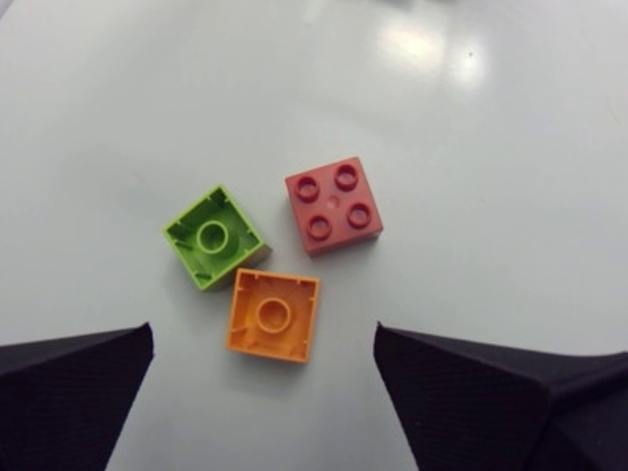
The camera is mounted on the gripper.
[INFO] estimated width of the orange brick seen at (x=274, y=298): 3 cm.
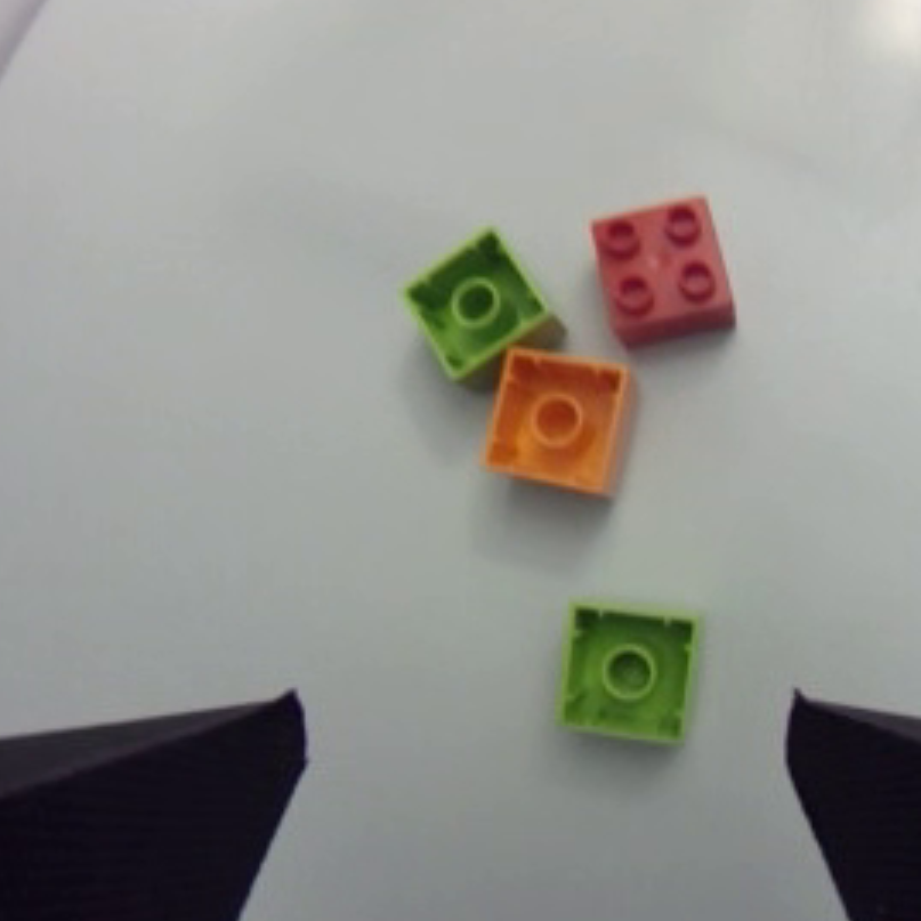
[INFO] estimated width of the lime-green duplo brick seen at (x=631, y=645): 3 cm.
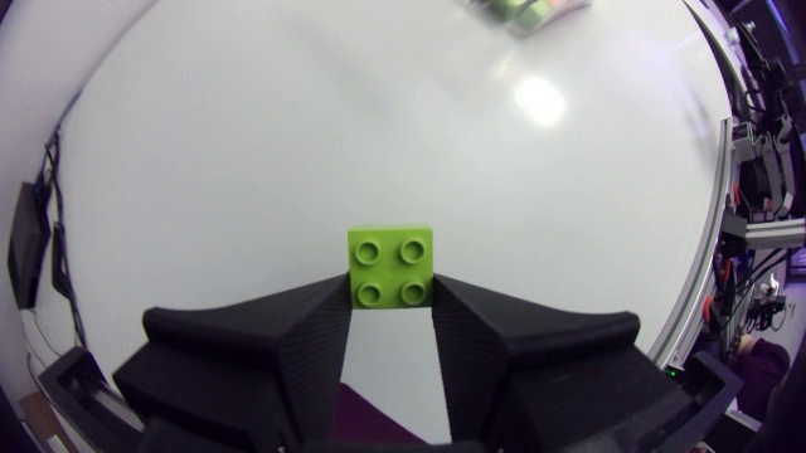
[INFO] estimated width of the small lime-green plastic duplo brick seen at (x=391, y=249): 3 cm.
